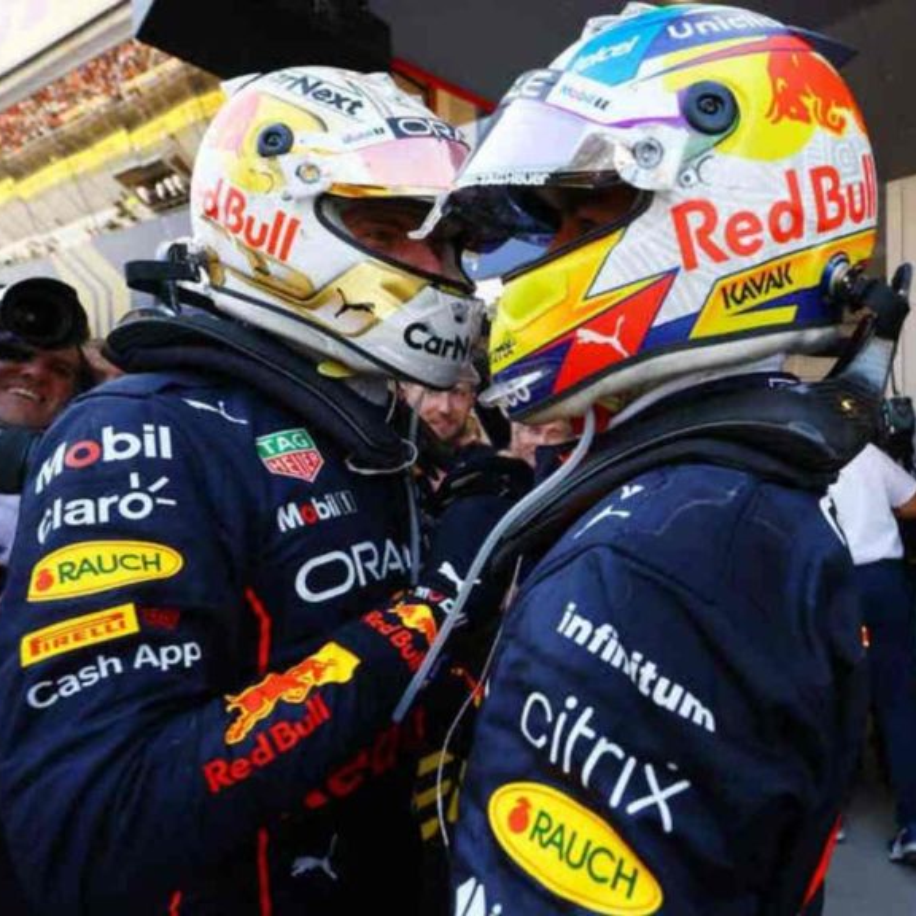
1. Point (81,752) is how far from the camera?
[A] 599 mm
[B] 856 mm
[B]
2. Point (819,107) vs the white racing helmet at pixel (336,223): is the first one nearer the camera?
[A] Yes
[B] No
[A]
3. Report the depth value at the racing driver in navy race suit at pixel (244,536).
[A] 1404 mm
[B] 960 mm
[B]
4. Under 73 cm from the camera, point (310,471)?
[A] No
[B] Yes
[A]
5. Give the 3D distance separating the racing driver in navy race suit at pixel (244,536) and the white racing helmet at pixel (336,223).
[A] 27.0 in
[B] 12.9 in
[B]
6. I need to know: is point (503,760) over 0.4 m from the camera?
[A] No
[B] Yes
[B]
